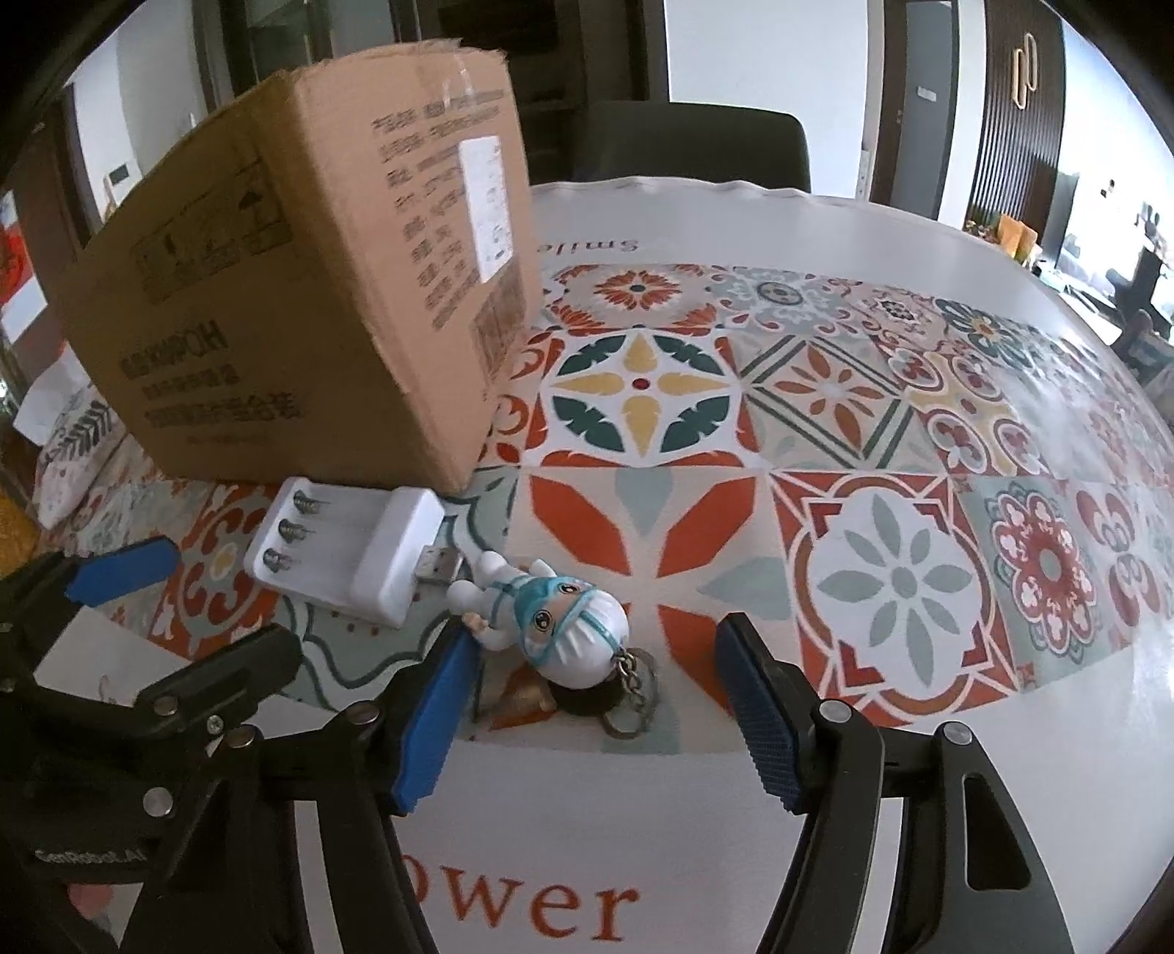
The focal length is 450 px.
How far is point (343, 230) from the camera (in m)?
0.08
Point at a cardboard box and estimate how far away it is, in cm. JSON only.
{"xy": [312, 293], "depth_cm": 8.9}
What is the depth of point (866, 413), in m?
0.18
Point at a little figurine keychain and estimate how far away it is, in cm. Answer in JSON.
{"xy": [569, 627], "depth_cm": 9.8}
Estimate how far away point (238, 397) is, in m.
0.12
